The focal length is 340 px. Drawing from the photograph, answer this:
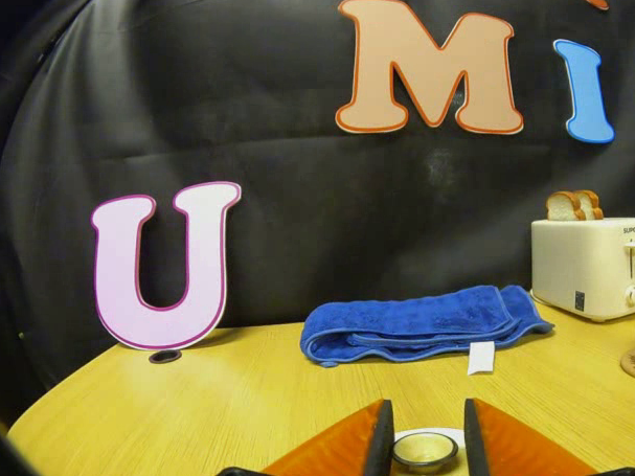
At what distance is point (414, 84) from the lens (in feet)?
1.721

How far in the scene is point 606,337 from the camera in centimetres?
29.2

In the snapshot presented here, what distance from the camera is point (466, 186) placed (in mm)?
561

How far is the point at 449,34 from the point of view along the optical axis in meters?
0.513

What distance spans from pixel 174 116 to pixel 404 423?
644 mm

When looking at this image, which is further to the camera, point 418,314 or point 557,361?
point 418,314

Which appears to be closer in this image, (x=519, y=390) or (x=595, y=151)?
(x=519, y=390)

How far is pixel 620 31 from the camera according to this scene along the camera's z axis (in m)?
0.491

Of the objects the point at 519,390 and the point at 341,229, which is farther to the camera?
the point at 341,229

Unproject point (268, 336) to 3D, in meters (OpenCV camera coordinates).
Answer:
(-0.093, 0.184, 0.551)

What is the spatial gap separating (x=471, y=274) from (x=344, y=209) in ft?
0.914

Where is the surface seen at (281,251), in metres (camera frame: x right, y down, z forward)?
(-0.063, 0.026, 0.584)

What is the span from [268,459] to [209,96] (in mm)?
611

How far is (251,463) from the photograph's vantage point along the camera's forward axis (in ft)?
0.682

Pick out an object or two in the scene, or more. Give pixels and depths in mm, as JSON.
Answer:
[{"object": "folded blue towel", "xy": [418, 323], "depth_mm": 424}, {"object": "wooden table", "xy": [183, 415], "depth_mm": 295}]

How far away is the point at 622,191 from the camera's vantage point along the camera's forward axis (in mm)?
567

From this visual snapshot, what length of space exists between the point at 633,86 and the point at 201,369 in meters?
1.210

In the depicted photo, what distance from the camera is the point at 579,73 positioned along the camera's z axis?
52.3 centimetres
